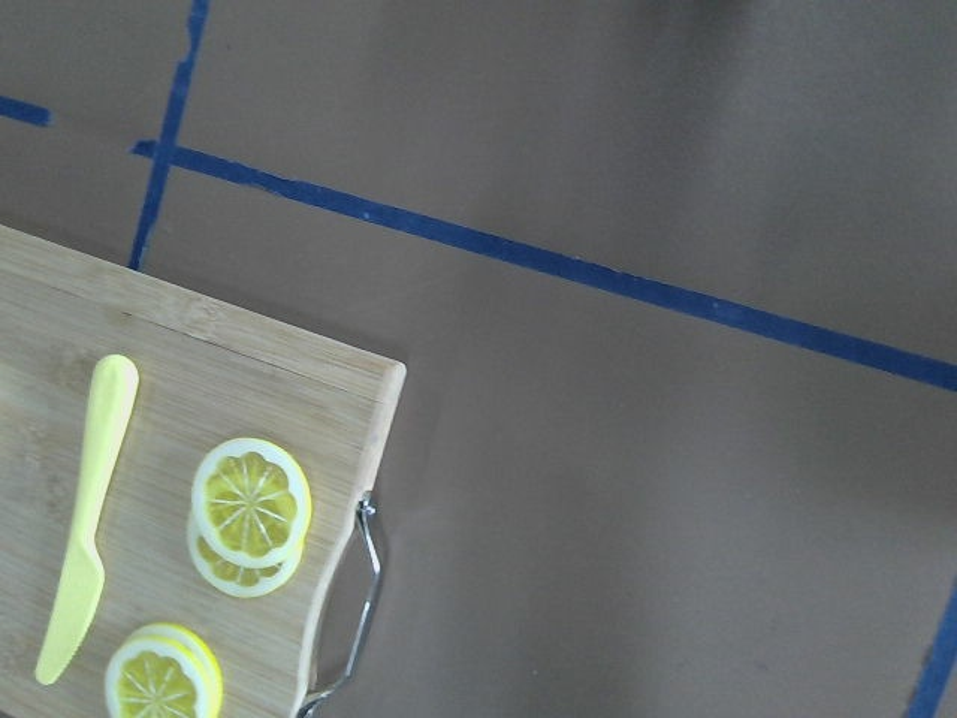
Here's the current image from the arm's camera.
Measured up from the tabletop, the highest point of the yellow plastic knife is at 26 mm.
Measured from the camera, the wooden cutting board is 326 mm away.
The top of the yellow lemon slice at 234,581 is 22 mm above the tabletop.
